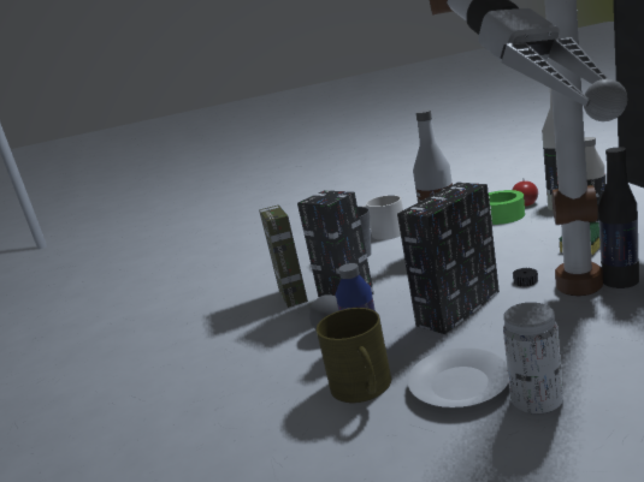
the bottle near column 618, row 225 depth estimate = 94.0cm
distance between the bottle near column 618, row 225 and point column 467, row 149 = 119.1cm
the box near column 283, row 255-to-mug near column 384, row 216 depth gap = 25.1cm
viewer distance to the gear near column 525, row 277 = 105.0cm
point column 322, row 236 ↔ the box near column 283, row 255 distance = 10.2cm
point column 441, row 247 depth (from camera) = 92.5cm
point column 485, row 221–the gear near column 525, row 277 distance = 13.9cm
